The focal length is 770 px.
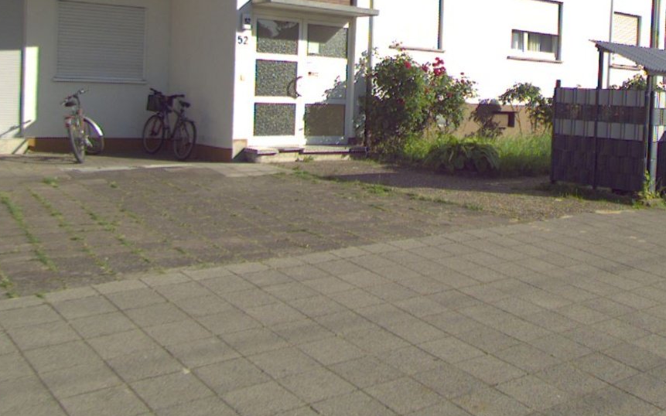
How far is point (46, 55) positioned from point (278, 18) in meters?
3.86

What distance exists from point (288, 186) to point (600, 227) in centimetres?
379

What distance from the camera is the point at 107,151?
13.2 metres

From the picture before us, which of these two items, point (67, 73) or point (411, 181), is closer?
point (411, 181)

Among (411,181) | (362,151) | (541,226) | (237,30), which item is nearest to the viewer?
(541,226)

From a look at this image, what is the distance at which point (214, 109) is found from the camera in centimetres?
1263

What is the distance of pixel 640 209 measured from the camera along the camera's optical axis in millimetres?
8365

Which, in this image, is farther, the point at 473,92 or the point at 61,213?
the point at 473,92

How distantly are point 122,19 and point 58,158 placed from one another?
285 cm

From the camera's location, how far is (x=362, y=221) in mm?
7271

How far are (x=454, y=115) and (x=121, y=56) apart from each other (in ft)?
19.6

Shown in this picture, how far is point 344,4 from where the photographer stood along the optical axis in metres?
12.3

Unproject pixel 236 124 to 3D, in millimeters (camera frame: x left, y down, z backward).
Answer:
(1485, -1275, -12149)

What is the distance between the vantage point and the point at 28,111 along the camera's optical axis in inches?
512

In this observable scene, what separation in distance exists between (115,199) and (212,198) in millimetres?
969

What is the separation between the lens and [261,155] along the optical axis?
1206 centimetres

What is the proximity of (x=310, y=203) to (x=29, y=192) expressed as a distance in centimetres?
303

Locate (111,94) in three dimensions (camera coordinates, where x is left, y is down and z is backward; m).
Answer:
(3.78, -1.90, -13.51)

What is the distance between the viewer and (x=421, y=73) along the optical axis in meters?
14.3

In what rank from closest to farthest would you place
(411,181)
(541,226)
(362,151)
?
(541,226)
(411,181)
(362,151)

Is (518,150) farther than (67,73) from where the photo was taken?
No

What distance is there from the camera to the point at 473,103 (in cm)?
1523

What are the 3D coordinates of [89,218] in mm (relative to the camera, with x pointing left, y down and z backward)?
(2145, 68, -7155)
